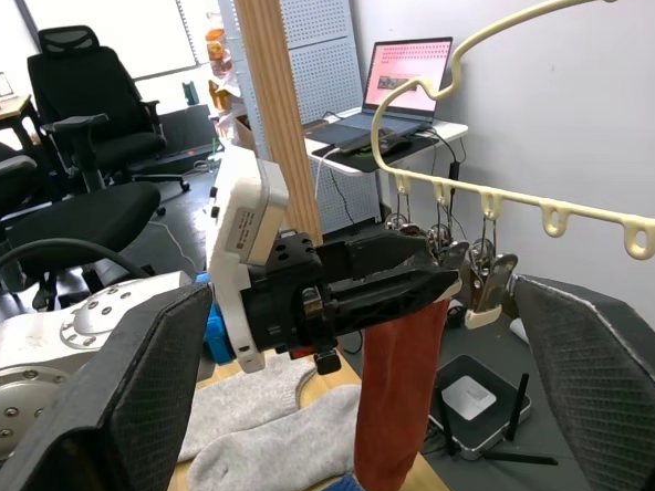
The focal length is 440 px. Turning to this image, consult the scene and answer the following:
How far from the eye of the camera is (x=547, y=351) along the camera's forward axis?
92 mm

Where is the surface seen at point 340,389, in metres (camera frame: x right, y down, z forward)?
(0.013, 0.150, 0.450)

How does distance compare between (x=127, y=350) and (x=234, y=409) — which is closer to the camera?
(x=127, y=350)

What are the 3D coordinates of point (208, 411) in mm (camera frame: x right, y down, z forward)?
(-123, 173, 448)

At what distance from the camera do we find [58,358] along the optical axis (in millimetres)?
199

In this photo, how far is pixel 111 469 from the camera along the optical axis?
0.205 ft

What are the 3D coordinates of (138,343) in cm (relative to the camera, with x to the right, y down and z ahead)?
(-3.1, 1.6, 7.2)

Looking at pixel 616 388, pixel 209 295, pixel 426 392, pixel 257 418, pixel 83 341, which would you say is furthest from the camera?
pixel 257 418

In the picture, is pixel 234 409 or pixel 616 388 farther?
pixel 234 409

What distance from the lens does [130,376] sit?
0.214 ft

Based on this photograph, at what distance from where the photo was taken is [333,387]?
46.4cm

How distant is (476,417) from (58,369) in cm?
118.2

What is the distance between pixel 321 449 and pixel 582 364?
371mm

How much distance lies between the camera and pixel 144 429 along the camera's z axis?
6.8 cm

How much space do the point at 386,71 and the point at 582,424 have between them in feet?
5.073

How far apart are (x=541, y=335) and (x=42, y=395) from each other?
0.211 m

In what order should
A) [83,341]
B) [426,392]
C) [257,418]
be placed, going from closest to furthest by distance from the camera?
1. [83,341]
2. [426,392]
3. [257,418]

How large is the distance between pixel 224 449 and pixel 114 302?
236 mm

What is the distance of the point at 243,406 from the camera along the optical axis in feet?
1.480

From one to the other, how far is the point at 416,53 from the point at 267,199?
138.1cm

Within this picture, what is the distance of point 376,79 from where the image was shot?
1528 mm

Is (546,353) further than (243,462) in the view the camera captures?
No

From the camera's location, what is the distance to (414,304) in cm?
20.2
